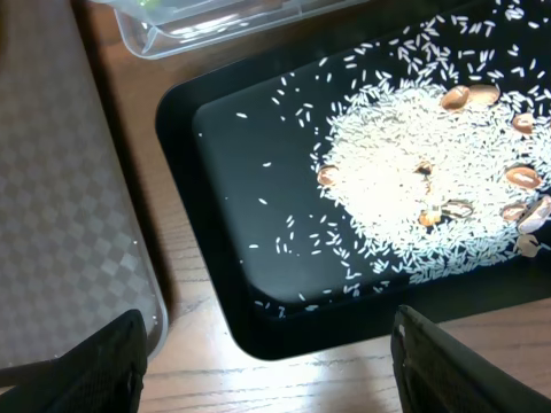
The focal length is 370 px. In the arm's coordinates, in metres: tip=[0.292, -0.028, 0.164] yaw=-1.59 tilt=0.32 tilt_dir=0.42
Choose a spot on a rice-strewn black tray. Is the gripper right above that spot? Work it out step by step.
Rice-strewn black tray: at (241, 149)
Going straight down, the gripper lands at: (296, 220)
Offset right in the image: about -0.039 m
Offset up in the image: about 0.049 m
Image right, in the arm's axes = (cos(yaw), sin(yaw)) = (cos(-1.59), sin(-1.59)) = (-0.019, -1.000)
Image up, in the arm's axes = (-sin(yaw), cos(yaw)) = (1.000, -0.019)
Move = offset right * image right + offset up * image up = -0.039 * (-0.019, -1.000) + 0.049 * (1.000, -0.019) = (0.050, 0.038) m
New position = tip + move = (0.292, -0.028) + (0.050, 0.038) = (0.342, 0.010) m
Length of the move = sqrt(0.050^2 + 0.038^2) = 0.063 m
Lined up (within 0.02 m)? 0.063 >= 0.02, so no
